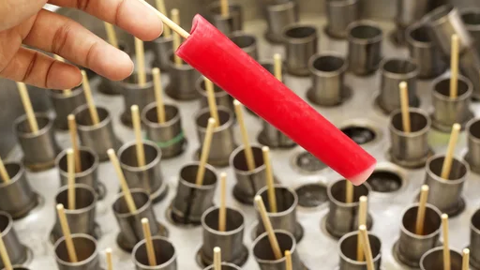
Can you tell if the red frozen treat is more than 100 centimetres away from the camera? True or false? False.
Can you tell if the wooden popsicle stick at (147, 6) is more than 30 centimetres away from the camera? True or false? True.
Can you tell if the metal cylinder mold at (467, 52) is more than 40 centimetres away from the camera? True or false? True.
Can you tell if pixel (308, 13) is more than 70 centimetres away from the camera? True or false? True.
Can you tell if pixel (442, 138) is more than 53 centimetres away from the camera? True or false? True.
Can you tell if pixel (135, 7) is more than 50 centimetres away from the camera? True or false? True.
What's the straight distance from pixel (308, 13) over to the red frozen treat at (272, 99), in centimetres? 41.1 centimetres.
